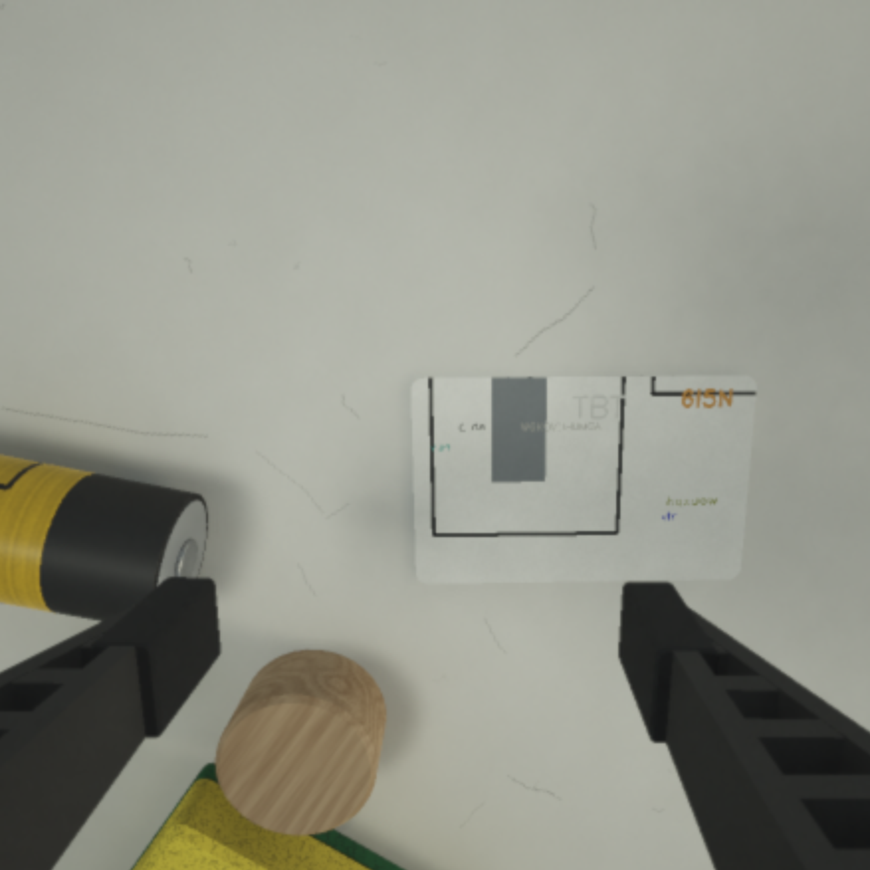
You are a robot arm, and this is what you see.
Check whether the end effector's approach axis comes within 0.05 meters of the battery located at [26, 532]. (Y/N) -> N.
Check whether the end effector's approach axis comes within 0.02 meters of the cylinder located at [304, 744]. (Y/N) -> N.
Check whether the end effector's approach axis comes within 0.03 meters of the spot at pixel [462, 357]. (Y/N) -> N.
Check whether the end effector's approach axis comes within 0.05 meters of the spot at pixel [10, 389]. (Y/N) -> N.
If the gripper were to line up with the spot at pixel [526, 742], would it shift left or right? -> I'd say right.
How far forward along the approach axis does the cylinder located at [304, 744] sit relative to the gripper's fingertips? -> Approx. 3.6 centimeters.
